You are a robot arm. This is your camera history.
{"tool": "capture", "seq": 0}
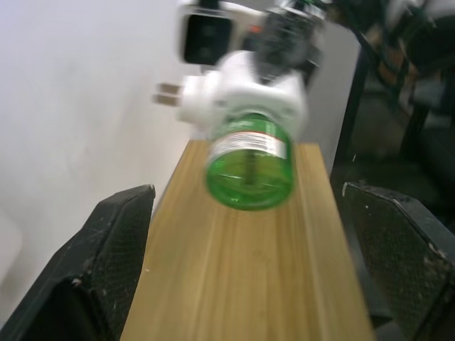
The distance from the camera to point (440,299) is 6.0 cm.
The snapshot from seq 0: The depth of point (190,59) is 24.8 cm.
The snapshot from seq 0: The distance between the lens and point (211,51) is 24.2 cm.
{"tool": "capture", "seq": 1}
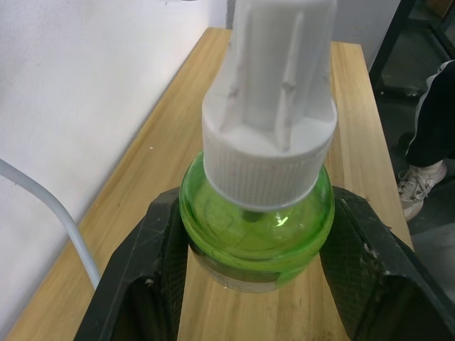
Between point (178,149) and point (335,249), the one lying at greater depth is point (178,149).
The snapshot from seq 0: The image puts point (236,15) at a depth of 22.3 cm.
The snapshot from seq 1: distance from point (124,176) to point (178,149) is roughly 6.7 cm
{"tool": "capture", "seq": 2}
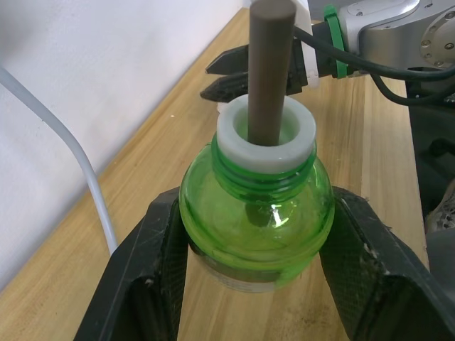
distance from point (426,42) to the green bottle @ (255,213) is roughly 23.6 cm
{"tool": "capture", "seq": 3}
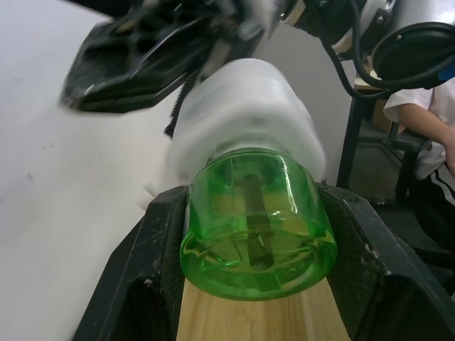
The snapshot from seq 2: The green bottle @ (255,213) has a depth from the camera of 6.6 cm.
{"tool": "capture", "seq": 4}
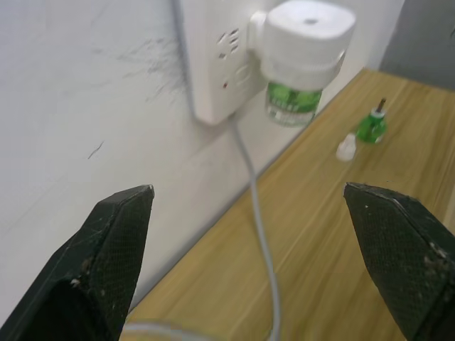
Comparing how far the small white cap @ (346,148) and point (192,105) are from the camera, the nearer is point (192,105).
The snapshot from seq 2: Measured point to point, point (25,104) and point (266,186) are 16.5 cm apart.
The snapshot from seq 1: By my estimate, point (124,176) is 29.7 cm from the camera.
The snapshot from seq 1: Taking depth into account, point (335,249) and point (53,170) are 23.1 cm apart.
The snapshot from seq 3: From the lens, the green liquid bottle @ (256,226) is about 6.6 cm away.
